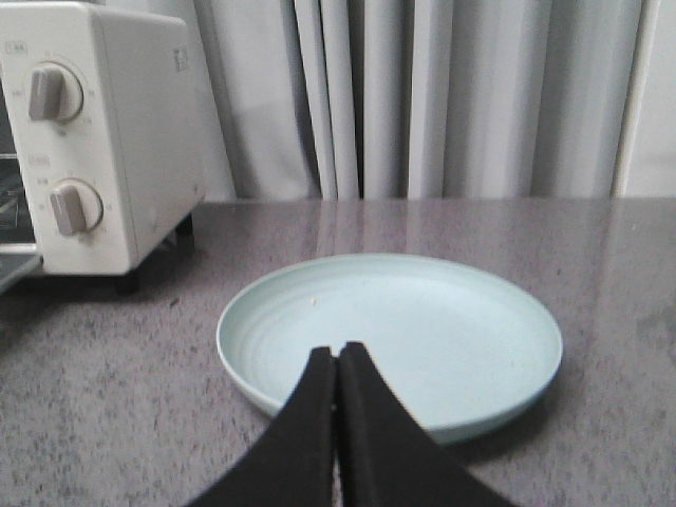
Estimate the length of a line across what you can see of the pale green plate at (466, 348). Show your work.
True span ≈ 19.1 cm
Edges: (221, 315), (556, 369)
Apparent span = √((556 - 221)² + (369 - 315)²) = 339 px
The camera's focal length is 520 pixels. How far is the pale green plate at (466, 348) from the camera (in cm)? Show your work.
Depth = focal length × true span / apparent span = 520 × 19.1 / 339 = 29.3 cm
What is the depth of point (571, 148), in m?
0.669
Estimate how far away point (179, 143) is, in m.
0.471
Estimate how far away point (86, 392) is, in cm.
29.1
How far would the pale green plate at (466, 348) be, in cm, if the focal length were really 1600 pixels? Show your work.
Depth = focal length × true span / apparent span = 1600 × 19.1 / 339 = 90.1 cm
